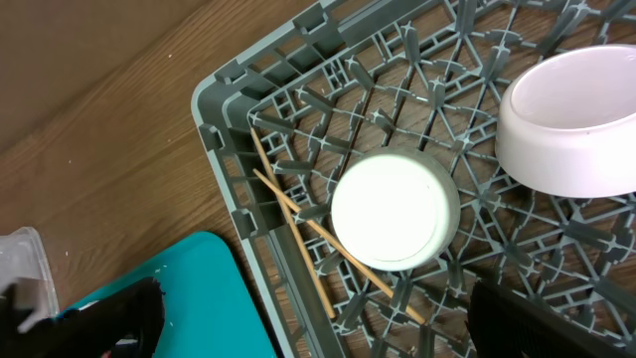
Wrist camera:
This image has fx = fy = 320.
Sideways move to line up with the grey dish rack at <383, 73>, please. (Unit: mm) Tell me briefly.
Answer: 73 mm to the right, more or less.
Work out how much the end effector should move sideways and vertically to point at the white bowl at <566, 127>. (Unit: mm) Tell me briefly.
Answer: Shift 163 mm to the right and 14 mm up.
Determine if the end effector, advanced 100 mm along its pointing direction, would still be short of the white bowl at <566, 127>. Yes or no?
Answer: Yes
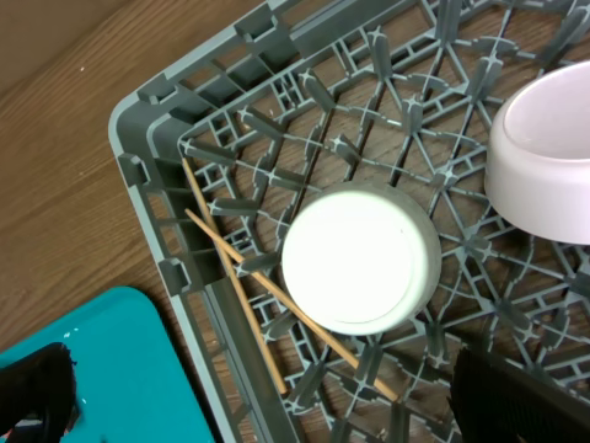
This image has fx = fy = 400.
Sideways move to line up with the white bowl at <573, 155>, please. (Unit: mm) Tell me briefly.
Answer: 163 mm to the right, more or less.
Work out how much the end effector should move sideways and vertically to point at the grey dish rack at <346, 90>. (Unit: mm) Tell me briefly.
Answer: Shift 73 mm to the right and 28 mm up.
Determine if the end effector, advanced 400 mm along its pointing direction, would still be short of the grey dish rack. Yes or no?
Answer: No
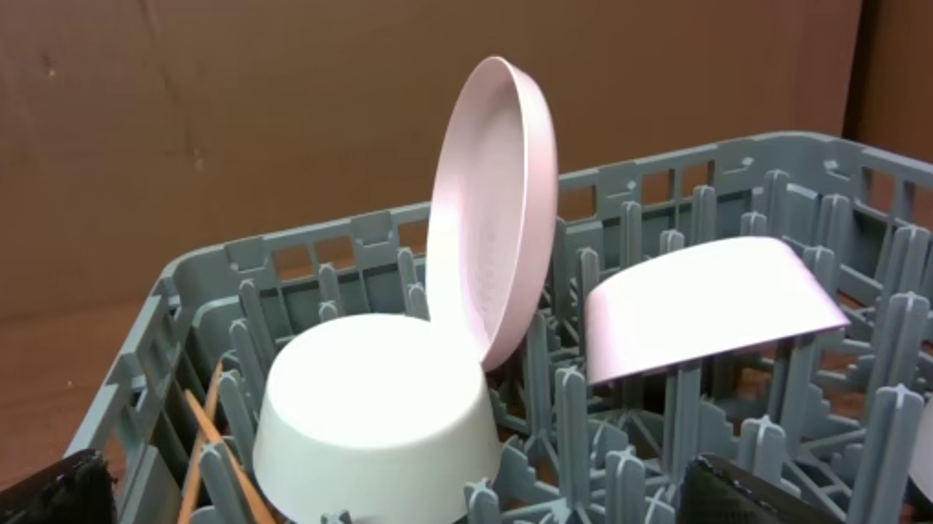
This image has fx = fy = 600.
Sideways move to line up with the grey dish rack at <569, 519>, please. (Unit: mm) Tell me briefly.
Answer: 82 mm to the right, more or less.
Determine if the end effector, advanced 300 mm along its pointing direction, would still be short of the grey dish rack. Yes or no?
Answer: No
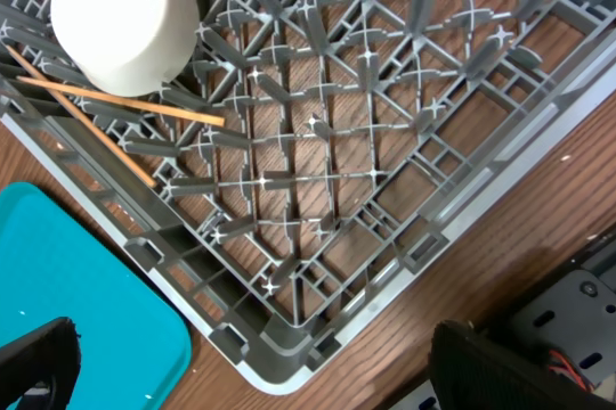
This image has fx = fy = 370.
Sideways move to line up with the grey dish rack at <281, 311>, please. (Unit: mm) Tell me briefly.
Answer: 24 mm to the right, more or less.
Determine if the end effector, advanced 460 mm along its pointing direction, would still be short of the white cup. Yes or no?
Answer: No
